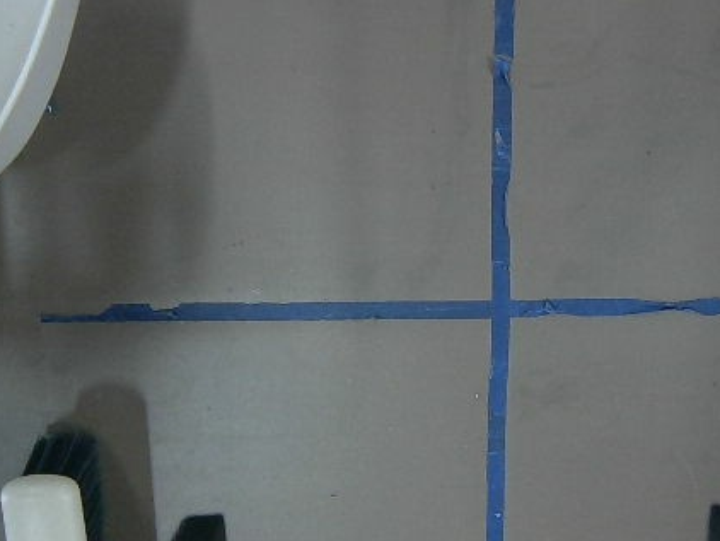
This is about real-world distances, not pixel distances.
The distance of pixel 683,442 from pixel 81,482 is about 0.336 metres.
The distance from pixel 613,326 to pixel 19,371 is 0.329 metres.
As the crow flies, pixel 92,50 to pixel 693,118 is 0.313 metres.
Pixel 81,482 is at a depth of 0.444 metres.
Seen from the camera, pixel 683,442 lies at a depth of 0.447 metres.
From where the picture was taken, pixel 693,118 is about 0.405 metres away.
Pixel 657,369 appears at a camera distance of 0.438 metres.
